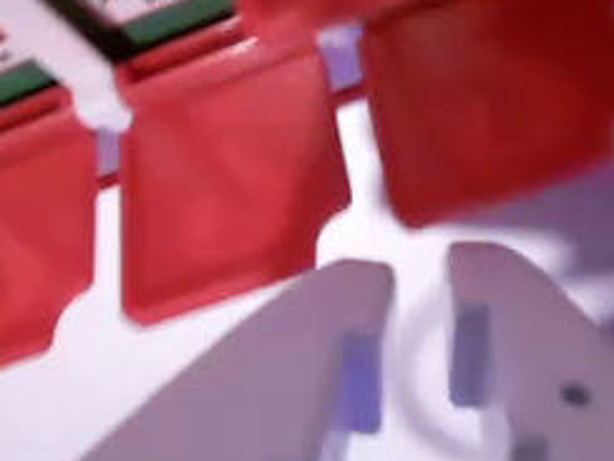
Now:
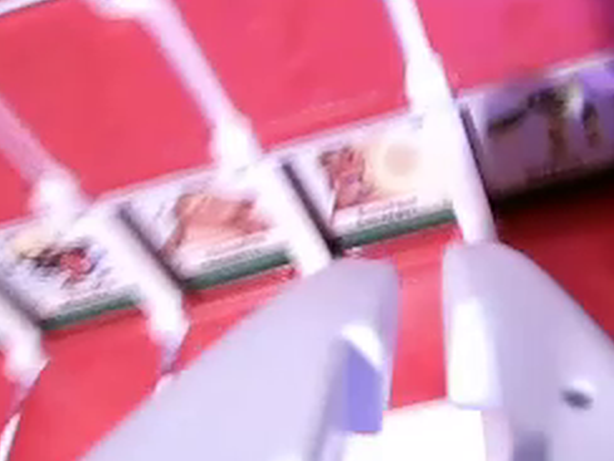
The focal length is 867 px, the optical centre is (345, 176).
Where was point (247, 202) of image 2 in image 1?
out of view
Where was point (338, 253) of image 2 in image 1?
[129, 66]
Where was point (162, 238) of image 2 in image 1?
out of view
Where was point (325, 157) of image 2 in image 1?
out of view
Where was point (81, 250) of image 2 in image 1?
out of view
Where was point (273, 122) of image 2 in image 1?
out of view
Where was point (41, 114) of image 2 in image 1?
out of view
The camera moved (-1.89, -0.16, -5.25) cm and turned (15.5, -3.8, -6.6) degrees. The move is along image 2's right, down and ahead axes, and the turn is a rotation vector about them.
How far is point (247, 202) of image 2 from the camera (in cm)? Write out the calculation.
In image 1: out of view, so can't triangulate
Depth: about 15.8 cm
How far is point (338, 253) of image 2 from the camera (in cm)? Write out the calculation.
In image 1: (129, 66)
Lens distortion: small
Without the rotation = (129, 66) rotated by (-15.5, 3.8, 6.6) degrees = (190, 281)
Disparity in x = 190 - 338 = -148 px
Pixels from centre = 190 - 345 = -155 px
Depth = (focal length * move right - pixels from centre * move ahead) / disparity = (867 * (-1.89) - (-155) * (-5.25)) / (-148) = (-1638.63 - 813.75) / (-148) = -2452.38 / (-148) = 16.6 cm
